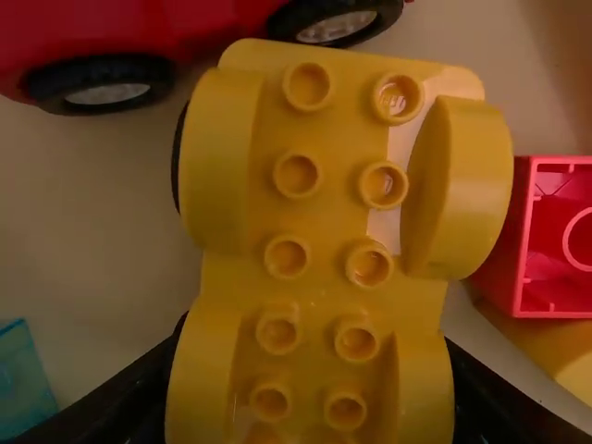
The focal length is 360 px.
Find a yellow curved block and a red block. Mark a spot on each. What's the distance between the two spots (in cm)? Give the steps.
Yellow curved block: at (311, 344), depth ~ 7.4 cm
Red block: at (535, 275), depth ~ 8.0 cm
Difference in the image plane ~ 5.2 cm
Depth difference = 8.0 - 7.4 = 0.6 cm
Distance = sqrt(difference in the image plane**2 + depth difference**2) = sqrt(5.2**2 + 0.6**2) = 5.2 cm
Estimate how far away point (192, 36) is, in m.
0.068
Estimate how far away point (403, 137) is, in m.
0.067
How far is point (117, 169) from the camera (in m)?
0.091
